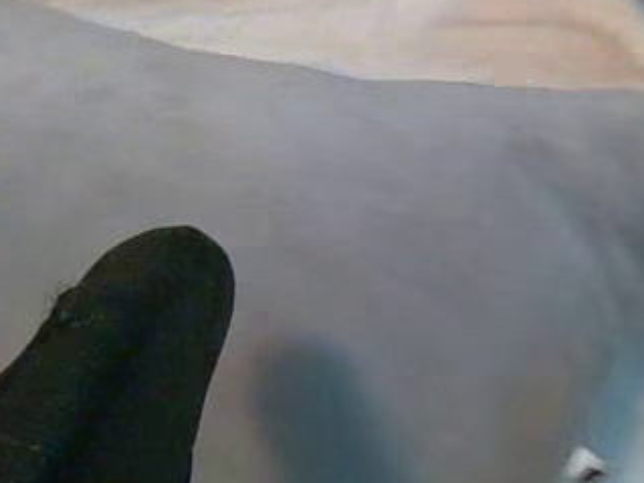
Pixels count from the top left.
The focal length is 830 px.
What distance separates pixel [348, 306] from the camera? Roughly 0.155 m.
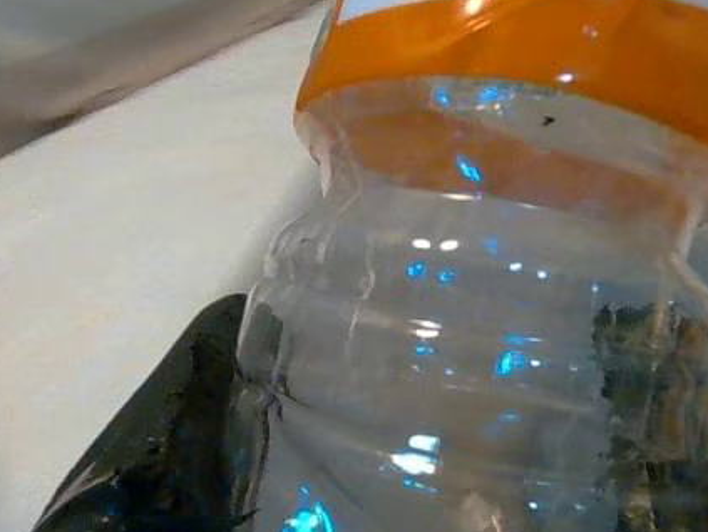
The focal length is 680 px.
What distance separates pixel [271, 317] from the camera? Roughly 0.080 m.
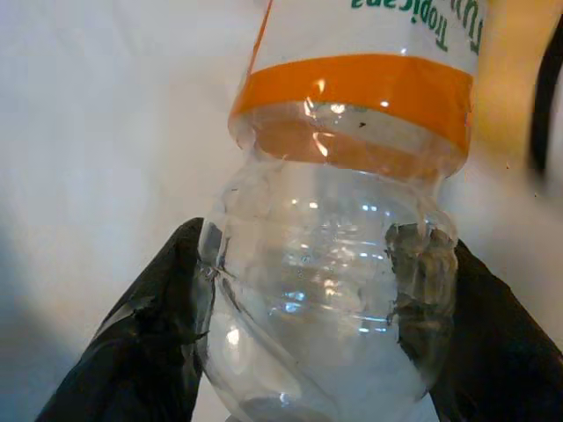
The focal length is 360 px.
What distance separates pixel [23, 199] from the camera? Roughly 0.165 m.
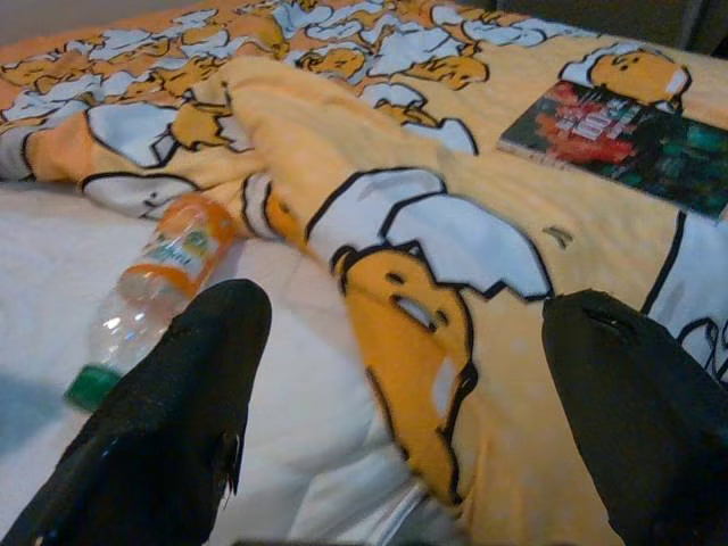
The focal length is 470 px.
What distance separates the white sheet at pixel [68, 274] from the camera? Roughly 0.413 m.
